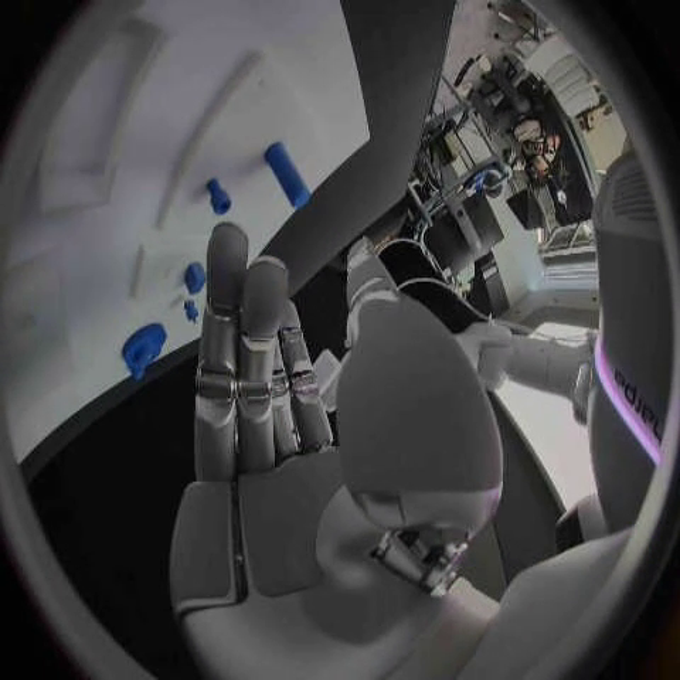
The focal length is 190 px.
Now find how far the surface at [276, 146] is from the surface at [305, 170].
About 6.3 centimeters.
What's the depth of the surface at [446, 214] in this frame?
About 106.8 centimeters.
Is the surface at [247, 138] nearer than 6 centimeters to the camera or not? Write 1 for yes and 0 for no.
0
